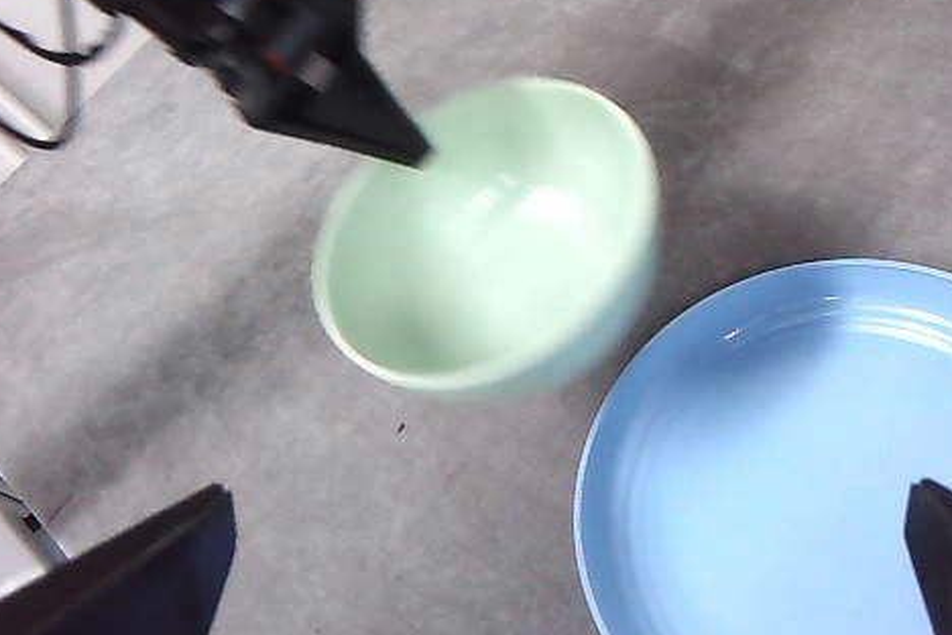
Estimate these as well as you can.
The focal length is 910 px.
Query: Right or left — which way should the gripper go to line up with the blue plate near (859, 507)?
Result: Right
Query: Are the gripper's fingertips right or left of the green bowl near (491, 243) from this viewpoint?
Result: Right
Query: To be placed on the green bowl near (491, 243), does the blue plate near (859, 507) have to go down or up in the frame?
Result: Up
